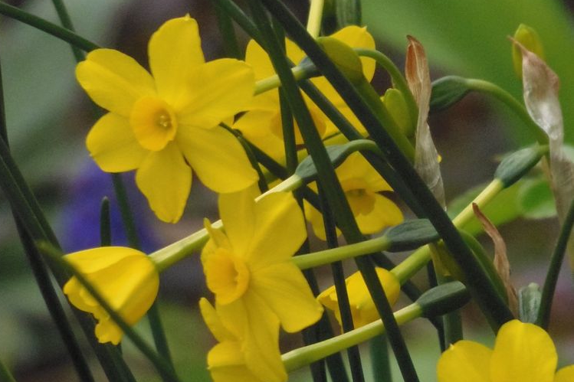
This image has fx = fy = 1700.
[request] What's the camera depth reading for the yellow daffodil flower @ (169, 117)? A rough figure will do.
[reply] 25 cm
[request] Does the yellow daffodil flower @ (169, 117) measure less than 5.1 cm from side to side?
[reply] yes
